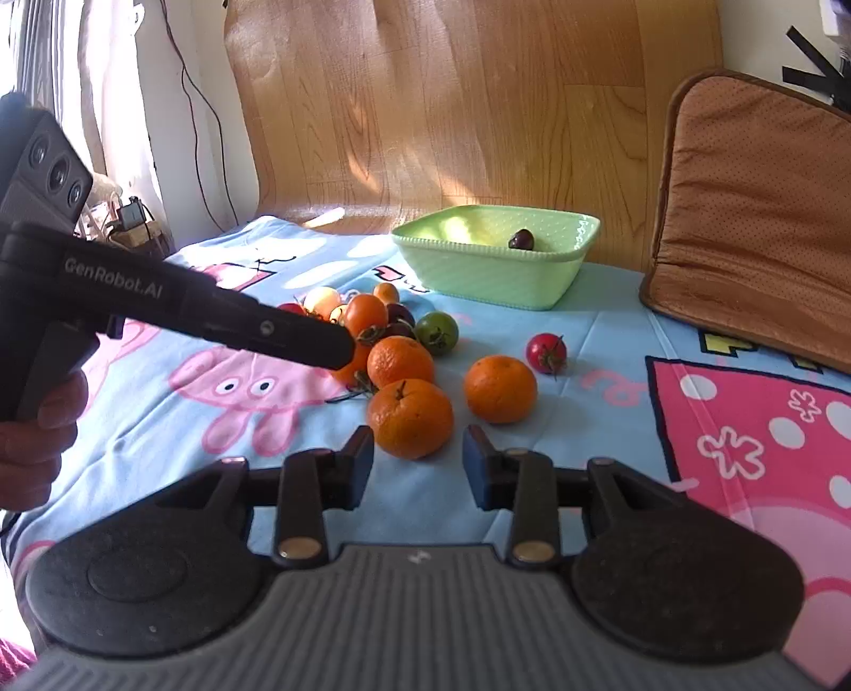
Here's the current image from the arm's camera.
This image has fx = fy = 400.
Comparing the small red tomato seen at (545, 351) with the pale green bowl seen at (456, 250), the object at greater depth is the pale green bowl.
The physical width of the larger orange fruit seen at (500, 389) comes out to 3.7 cm.
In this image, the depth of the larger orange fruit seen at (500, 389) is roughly 19.0 cm.
